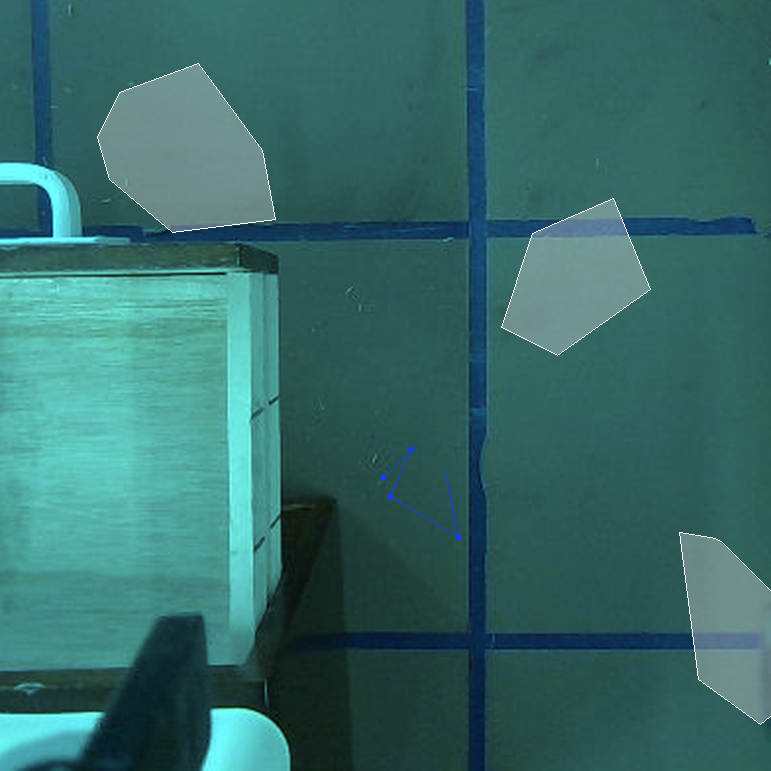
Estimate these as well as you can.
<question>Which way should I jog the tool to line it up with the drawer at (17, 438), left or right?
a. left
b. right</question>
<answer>a</answer>
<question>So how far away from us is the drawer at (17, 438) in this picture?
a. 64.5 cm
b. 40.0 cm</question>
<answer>b</answer>
